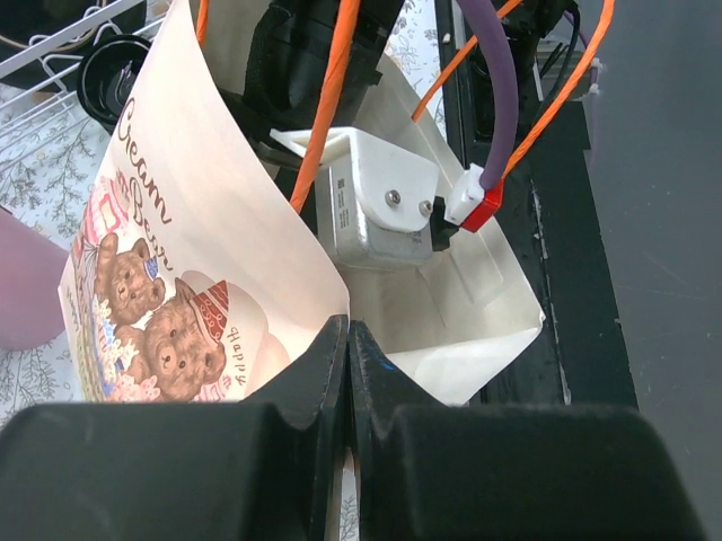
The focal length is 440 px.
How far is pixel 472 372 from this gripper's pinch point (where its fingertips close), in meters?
0.053

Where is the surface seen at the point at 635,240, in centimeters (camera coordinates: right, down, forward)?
(26.3, -3.2, 40.6)

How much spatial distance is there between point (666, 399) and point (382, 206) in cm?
33.6

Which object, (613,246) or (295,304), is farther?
(613,246)

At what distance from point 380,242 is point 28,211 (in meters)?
0.470

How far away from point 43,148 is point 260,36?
42.6 centimetres

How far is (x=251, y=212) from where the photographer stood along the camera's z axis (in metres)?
0.147

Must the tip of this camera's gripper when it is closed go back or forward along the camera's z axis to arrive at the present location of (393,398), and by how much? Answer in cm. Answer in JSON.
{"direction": "back", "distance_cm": 6.8}

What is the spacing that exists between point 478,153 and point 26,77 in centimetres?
48.5

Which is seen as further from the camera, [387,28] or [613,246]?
[613,246]

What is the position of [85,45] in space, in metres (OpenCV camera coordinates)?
(-0.272, -0.233, 0.445)

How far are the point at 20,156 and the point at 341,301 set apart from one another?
0.530 meters

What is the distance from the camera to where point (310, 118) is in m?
0.202

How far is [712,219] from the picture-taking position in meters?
0.410

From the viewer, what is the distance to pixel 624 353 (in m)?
0.367

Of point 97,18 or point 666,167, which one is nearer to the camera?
point 97,18

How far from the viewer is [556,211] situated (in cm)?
42.2

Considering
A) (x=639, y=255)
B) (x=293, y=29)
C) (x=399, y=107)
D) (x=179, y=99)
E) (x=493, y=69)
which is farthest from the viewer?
(x=639, y=255)

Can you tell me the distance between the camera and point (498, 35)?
128 mm

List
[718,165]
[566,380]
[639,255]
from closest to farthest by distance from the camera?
1. [566,380]
2. [639,255]
3. [718,165]

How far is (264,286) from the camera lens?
6.11 inches

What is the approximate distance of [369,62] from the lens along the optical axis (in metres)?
0.207

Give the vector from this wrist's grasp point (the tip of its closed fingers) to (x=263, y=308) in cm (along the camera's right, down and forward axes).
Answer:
(-3.0, -0.6, 1.0)

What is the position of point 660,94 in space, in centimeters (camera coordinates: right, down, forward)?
(33.1, -19.4, 46.9)

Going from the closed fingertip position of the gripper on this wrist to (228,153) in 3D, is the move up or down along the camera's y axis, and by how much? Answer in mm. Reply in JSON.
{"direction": "up", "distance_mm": 59}

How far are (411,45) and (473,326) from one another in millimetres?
426

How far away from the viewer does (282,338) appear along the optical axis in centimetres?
15.7
